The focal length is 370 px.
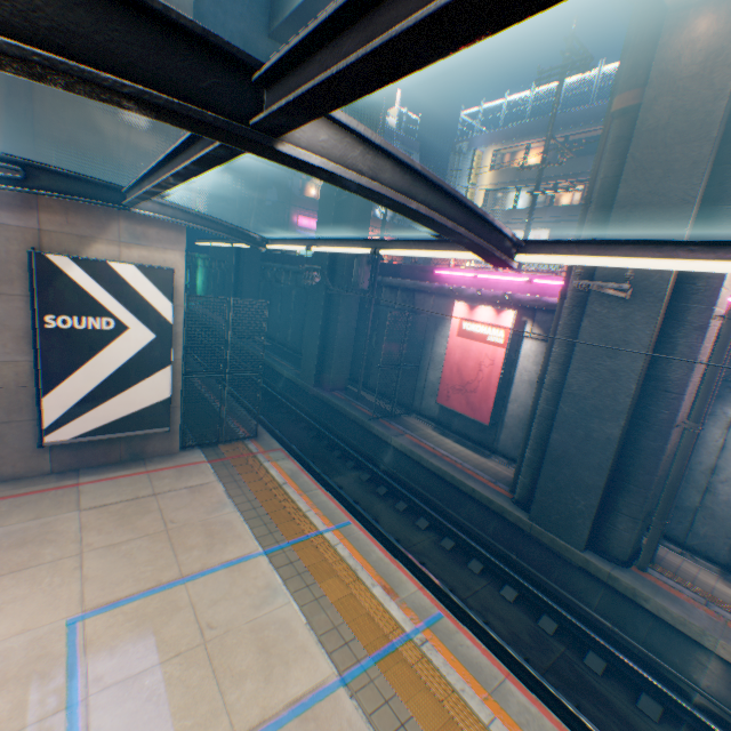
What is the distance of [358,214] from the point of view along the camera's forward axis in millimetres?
17859

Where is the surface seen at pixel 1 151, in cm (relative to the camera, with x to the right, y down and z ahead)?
(-744, -438, 748)

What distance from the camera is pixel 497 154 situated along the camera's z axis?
96.8 feet

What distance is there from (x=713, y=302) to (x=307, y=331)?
53.5 ft

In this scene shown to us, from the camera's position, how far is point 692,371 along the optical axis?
26.7 feet

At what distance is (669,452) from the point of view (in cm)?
902

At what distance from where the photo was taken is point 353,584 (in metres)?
7.38

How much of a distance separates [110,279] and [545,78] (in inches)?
638

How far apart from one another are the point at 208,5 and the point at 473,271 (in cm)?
1274

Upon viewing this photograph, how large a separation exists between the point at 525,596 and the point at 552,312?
8.64 metres

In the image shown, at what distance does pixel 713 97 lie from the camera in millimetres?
7289

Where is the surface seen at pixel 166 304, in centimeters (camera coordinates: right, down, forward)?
(-504, -155, 924)

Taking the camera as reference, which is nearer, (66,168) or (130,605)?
(130,605)

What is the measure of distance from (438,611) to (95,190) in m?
10.8

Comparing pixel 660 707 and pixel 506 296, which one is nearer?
pixel 660 707

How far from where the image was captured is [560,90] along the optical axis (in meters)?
13.4

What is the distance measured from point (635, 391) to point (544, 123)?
25467mm

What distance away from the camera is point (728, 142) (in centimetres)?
741

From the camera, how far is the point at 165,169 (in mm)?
4602

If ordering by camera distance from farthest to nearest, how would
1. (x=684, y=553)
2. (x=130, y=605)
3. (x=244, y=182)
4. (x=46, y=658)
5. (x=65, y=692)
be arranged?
(x=244, y=182) → (x=684, y=553) → (x=130, y=605) → (x=46, y=658) → (x=65, y=692)

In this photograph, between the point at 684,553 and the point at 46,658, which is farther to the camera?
the point at 684,553

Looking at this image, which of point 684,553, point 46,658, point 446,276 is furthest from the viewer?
point 446,276

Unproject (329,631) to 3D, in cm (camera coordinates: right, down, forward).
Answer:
(-63, 461, 635)
